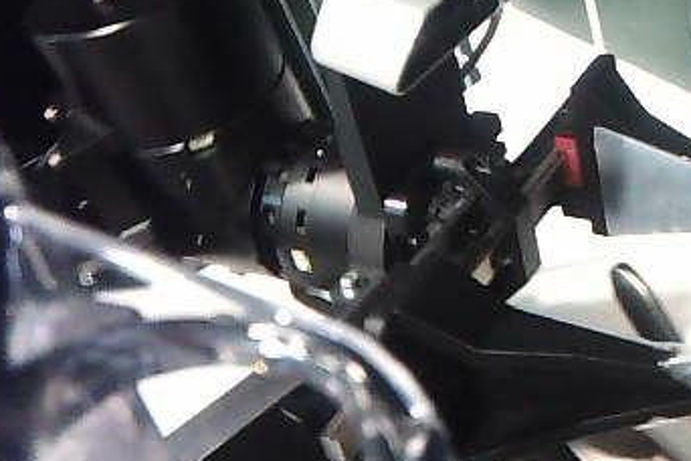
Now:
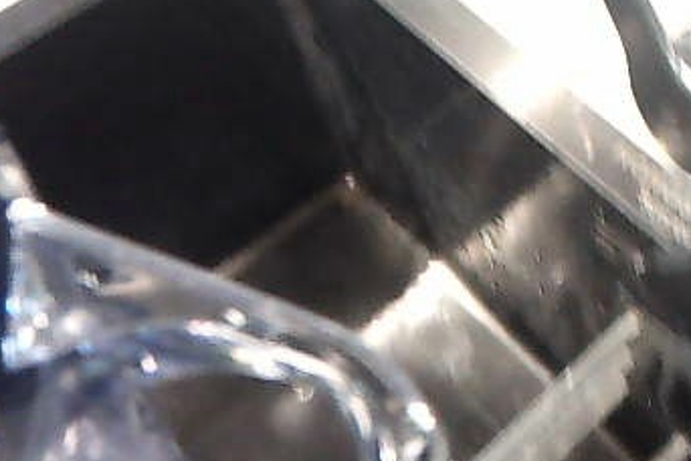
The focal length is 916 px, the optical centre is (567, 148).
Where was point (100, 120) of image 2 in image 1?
out of view
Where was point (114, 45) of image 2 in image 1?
[277, 451]
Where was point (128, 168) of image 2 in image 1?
out of view
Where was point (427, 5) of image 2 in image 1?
hidden
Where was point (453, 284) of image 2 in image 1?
out of view
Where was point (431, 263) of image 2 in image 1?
out of view
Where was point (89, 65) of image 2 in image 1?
out of view
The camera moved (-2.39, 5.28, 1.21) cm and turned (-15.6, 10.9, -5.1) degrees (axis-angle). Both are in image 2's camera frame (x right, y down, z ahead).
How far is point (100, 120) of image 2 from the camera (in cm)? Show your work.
Match in image 1: out of view, so can't triangulate
Depth by eye ~ 40.9 cm
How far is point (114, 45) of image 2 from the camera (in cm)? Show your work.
Match in image 1: (277, 451)
Lens distortion: small
Corrected for the turn = (277, 451) rotated by (15.6, -10.9, 5.1) degrees = (74, 169)
Shift in y = 169 - 45 = 124 px
Pixels from centre = 169 - 148 = 21 px
Depth = (focal length * move down - pixels from centre * move ahead) / shift = (916 * 5.28 - 21 * 1.21) / 124 = (4836.48 - 25.41) / 124 = 4811.07 / 124 = 38.8 cm
